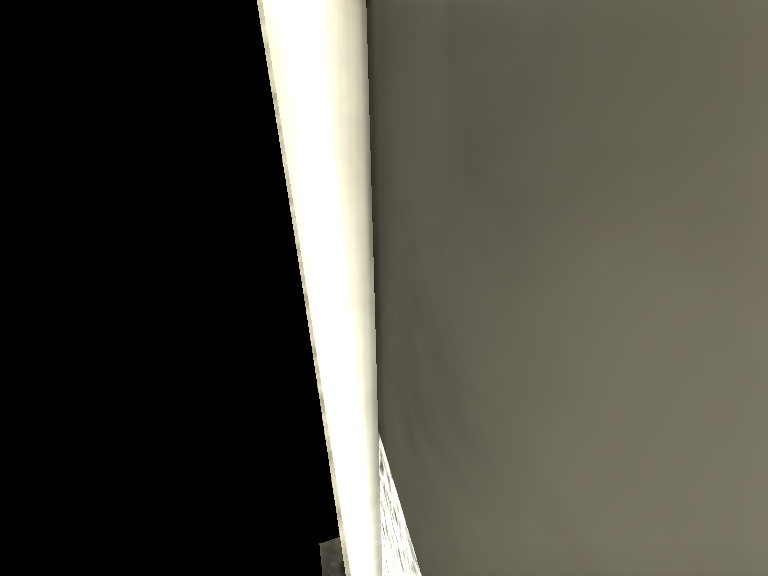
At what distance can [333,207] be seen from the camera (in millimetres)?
428

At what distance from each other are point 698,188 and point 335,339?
0.494 meters

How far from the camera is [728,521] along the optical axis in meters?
0.089

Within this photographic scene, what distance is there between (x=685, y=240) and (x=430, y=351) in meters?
0.227

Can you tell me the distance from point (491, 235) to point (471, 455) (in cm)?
16.8

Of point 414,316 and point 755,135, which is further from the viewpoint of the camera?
point 414,316

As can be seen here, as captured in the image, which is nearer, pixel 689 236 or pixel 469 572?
pixel 689 236

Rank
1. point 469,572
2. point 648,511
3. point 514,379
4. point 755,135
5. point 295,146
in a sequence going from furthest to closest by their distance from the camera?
1. point 295,146
2. point 469,572
3. point 514,379
4. point 648,511
5. point 755,135

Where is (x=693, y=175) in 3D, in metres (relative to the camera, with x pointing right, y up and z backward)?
(0.079, 0.029, -0.085)

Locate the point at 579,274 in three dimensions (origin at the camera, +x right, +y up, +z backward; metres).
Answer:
(0.074, 0.005, -0.125)

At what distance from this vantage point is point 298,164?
39.1cm

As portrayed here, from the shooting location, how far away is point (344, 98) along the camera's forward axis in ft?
1.211

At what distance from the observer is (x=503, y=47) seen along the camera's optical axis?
0.147 m

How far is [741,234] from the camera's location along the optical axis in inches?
3.06

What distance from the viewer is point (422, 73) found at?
0.231m

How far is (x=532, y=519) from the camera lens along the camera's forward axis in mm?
181

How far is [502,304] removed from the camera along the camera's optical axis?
17.8 cm

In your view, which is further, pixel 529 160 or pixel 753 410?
pixel 529 160

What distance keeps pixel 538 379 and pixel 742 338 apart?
0.085 metres

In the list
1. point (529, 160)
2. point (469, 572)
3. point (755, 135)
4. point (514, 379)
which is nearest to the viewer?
point (755, 135)

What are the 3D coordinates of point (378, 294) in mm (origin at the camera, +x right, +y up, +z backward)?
(-8, -10, -486)

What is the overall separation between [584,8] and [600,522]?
0.616 ft

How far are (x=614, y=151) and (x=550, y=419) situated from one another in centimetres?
11.5
